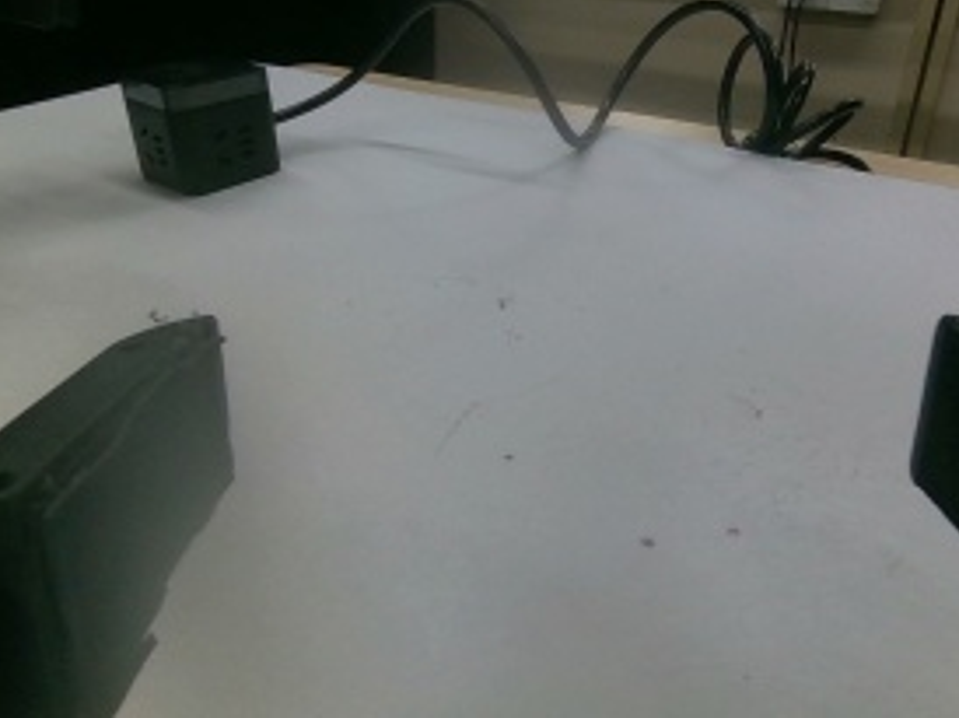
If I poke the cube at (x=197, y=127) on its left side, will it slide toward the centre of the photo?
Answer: Yes.
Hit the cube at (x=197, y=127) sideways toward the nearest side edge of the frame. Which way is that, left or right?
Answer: Left.
